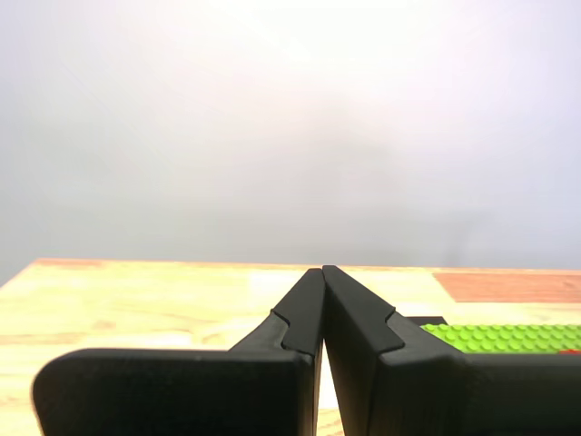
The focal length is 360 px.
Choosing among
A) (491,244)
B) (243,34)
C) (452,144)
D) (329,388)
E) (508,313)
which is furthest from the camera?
(491,244)

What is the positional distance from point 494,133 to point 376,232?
43.6 cm

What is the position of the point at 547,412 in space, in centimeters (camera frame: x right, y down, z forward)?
(2.6, 2.0, 3.6)

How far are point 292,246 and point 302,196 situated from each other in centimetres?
15.9

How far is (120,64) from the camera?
873 mm

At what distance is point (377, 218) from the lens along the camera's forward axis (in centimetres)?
107.7

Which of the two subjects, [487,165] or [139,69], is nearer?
[139,69]

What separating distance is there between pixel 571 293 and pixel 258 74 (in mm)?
786

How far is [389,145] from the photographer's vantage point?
100.2 centimetres

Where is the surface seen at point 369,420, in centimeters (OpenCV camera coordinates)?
(1.5, 3.7, 6.4)

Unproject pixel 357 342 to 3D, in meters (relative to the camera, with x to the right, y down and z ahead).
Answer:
(0.013, 0.024, 0.069)

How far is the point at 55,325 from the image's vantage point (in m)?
0.362

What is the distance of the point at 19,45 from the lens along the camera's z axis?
2.764 feet

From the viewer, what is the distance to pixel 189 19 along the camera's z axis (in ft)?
2.794

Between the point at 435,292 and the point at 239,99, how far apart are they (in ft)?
2.258

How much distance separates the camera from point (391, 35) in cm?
89.9

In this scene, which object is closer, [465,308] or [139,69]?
[465,308]

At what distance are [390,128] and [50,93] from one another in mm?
885

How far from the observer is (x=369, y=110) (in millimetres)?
963

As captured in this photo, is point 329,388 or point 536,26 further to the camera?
point 536,26

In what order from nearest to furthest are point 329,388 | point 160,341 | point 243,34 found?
point 329,388
point 160,341
point 243,34

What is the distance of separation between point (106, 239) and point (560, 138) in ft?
4.432

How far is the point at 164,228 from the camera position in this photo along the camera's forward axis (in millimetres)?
1030
